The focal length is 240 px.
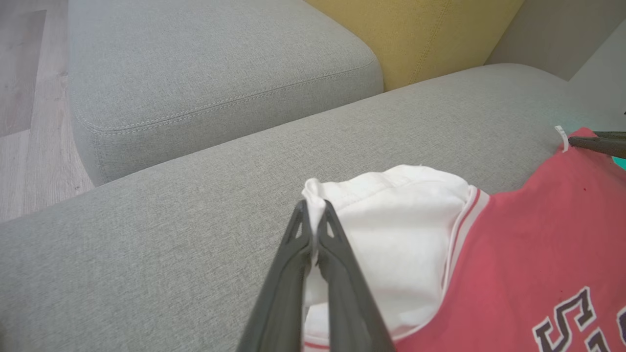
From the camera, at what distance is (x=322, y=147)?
25.2cm

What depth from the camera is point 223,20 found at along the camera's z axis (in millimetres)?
437

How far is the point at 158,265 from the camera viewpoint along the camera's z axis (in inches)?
6.47

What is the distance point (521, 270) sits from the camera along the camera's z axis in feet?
0.552

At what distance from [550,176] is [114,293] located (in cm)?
37.2

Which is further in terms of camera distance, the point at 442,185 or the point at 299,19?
the point at 299,19

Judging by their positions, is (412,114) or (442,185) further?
(412,114)

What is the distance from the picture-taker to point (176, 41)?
382 millimetres

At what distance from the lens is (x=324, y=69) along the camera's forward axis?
1.395 ft

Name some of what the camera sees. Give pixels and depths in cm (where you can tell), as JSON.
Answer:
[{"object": "yellow cushion", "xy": [415, 34], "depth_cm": 46.9}, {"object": "bunched white sleeve", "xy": [391, 230]}, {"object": "separate grey cushion", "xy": [220, 73], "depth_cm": 36.1}]

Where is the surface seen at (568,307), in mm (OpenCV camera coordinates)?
(182, 86, 160)

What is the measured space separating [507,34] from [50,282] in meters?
0.905

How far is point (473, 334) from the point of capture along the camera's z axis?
14.4cm

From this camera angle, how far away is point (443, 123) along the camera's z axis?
290mm

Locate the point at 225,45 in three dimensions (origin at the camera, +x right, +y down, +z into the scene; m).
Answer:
(-0.146, -0.236, 0.392)

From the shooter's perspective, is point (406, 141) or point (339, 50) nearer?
point (406, 141)

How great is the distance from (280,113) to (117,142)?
0.759 feet

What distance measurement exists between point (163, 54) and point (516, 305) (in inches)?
20.13
